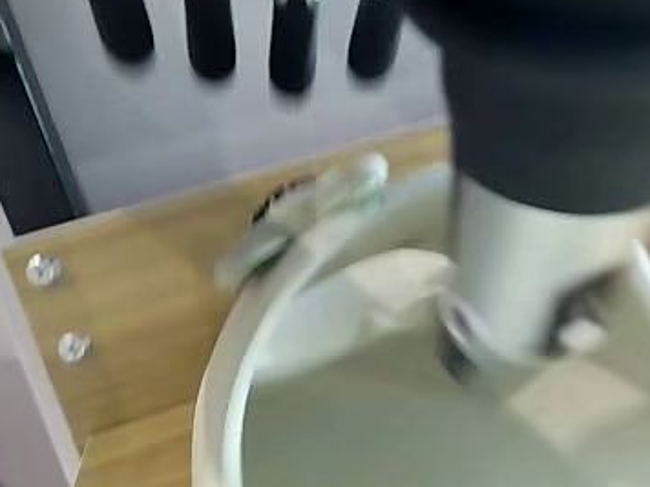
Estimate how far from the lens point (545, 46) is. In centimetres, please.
Roughly 6.6cm
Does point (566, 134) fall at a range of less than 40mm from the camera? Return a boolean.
False
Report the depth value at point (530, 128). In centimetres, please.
Roughly 7.9cm
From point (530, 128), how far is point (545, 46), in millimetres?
Roughly 15mm
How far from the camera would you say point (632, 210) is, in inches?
Roughly 3.5in
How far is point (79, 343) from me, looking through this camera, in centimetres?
Roughly 25.5cm
